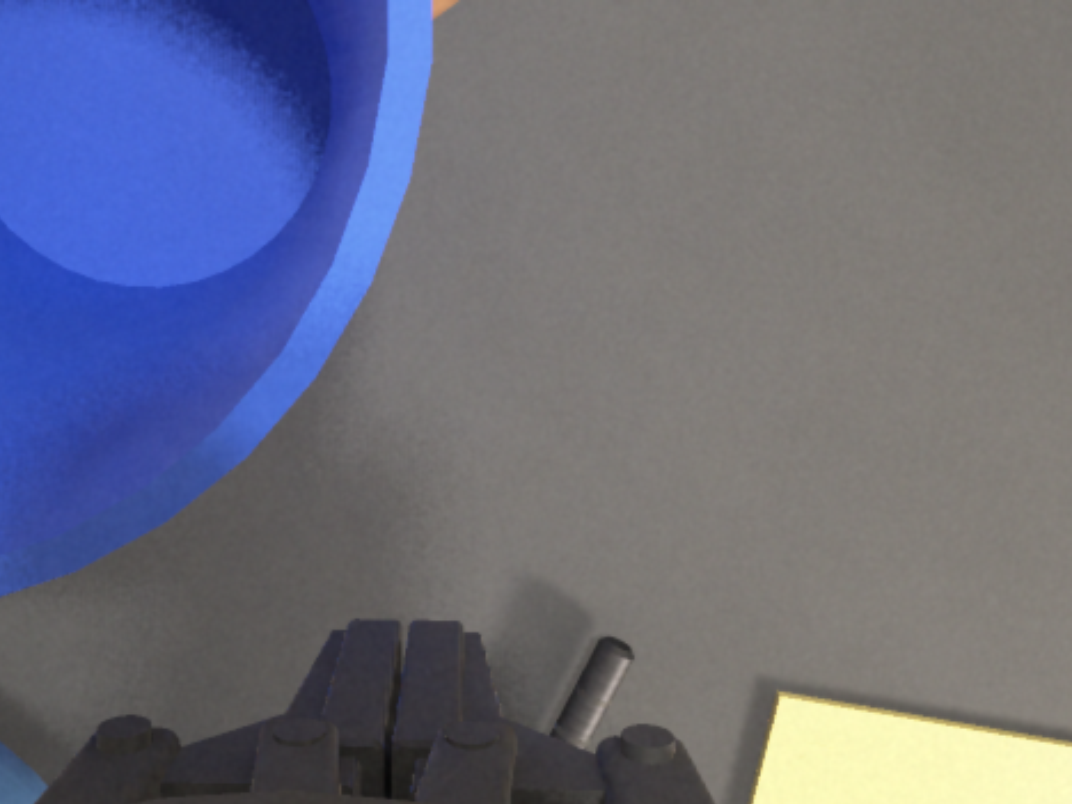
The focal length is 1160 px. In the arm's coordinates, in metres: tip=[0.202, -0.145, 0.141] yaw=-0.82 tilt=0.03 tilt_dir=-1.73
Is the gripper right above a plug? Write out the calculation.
Plug: at (594, 692)
Spot straight below the gripper: (418, 530)
Error right in the image ≈ 0.029 m
Error up in the image ≈ -0.024 m
Image right, in the arm's axes = (cos(yaw), sin(yaw)) = (cos(-0.82), sin(-0.82)) = (0.682, -0.731)
Image up, in the arm's axes = (-sin(yaw), cos(yaw)) = (0.731, 0.682)
Move = error right · image right + error up · image up = 0.029 · (0.682, -0.731) + (-0.024) · (0.731, 0.682) = (0.002, -0.038) m
Target = tip + move = (0.202, -0.145) + (0.002, -0.038) = (0.204, -0.183) m
Distance to move = √(0.002² + (-0.038)²) = 0.038 m
Lined up (within 0.02 m)? 0.038 ≥ 0.02, so no
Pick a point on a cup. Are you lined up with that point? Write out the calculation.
Cup: at (28, 273)
Spot straight below the gripper: (418, 530)
Error right in the image ≈ -0.057 m
Error up in the image ≈ 0.042 m
Image right, in the arm's axes = (cos(yaw), sin(yaw)) = (cos(-0.82), sin(-0.82)) = (0.682, -0.731)
Image up, in the arm's axes = (-sin(yaw), cos(yaw)) = (0.731, 0.682)
Move = error right · image right + error up · image up = -0.057 · (0.682, -0.731) + 0.042 · (0.731, 0.682) = (-0.008, 0.070) m
Target = tip + move = (0.202, -0.145) + (-0.008, 0.070) = (0.194, -0.075) m
Distance to move = √((-0.008)² + 0.070²) = 0.070 m
Lined up (within 0.02 m)? 0.070 ≥ 0.02, so no
